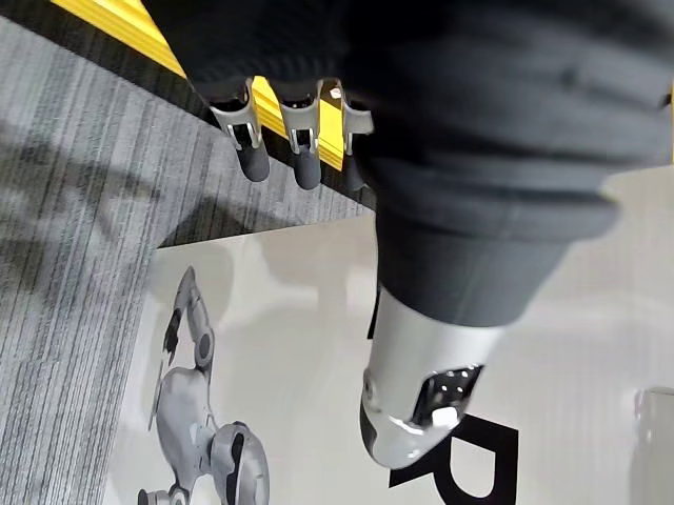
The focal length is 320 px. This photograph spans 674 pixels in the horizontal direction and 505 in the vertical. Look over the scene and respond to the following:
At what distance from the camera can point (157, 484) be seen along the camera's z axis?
0.360m

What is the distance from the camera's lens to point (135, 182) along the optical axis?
0.549 metres

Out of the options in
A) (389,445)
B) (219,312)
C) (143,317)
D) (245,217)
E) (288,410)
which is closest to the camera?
(389,445)

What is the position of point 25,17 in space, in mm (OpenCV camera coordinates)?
(-481, -364, 454)

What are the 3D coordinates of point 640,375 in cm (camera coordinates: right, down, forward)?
(10.6, 4.2, 11.2)

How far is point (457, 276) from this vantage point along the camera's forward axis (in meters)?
0.063

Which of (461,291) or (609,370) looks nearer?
(461,291)

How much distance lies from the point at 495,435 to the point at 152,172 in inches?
25.22

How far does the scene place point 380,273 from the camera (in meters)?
0.078

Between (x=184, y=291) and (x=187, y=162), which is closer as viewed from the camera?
(x=184, y=291)

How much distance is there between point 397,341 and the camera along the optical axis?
7.9 centimetres

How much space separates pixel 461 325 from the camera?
6.8 centimetres

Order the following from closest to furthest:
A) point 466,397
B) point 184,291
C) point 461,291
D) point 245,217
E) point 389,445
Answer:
point 461,291
point 466,397
point 389,445
point 184,291
point 245,217

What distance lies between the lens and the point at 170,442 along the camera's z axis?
359 millimetres

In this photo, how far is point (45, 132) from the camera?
47.1 cm

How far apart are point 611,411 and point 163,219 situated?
0.643 meters

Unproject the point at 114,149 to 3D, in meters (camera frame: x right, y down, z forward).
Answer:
(-0.390, -0.185, 0.530)

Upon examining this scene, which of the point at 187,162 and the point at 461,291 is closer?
the point at 461,291

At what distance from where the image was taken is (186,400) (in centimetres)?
35.2

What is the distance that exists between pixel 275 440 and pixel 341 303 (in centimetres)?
11.9

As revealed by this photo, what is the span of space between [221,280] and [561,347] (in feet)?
1.058

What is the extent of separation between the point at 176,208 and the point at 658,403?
662mm

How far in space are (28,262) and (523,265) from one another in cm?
61.2
